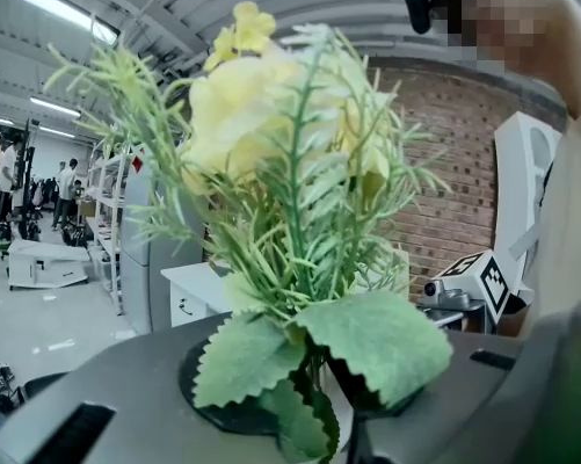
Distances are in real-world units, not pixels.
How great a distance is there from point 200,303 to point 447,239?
1395mm

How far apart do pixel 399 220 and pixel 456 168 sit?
500mm

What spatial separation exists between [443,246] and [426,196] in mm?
314

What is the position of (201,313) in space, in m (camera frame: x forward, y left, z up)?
(0.799, 0.451, -0.416)

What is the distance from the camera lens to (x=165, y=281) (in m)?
1.14

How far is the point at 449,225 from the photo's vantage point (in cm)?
81.2

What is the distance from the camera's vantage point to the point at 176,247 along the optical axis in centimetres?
119.9

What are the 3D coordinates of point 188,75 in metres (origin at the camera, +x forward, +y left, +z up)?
(1.348, 1.127, 1.671)

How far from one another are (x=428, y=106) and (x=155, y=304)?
2.35m

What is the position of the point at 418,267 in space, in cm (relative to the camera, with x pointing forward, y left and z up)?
(89.3, -75.1, -21.8)

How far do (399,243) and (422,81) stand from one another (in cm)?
116.6

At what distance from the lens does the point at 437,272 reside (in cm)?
84.3

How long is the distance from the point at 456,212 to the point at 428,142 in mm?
468

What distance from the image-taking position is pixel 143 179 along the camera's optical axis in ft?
3.15

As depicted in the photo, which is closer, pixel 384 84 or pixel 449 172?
pixel 449 172

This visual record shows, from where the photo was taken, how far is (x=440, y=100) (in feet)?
2.52

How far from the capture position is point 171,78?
139.3 cm

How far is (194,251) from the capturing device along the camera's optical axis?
136.1cm

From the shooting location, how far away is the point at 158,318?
109.3 centimetres
